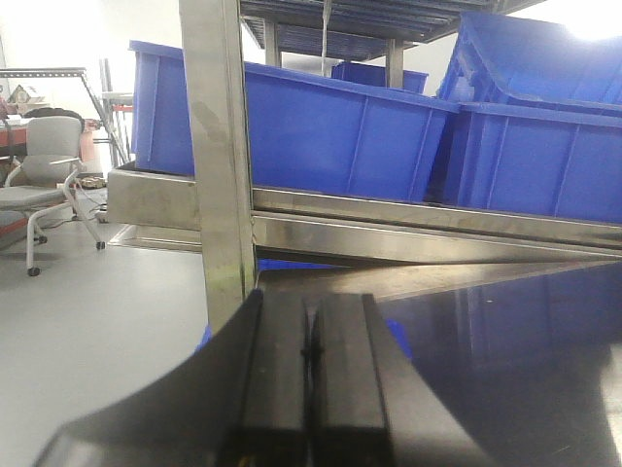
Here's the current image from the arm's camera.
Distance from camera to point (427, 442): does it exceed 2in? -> Yes
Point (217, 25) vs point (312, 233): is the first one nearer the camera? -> Yes
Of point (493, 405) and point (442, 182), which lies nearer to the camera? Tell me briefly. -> point (493, 405)
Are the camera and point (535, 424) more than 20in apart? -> No
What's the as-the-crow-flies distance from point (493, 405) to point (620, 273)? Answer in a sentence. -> The distance is about 13.8in.
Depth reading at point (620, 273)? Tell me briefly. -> 23.1in, roughly.
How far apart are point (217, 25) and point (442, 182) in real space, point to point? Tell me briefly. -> Looks like 16.8in.
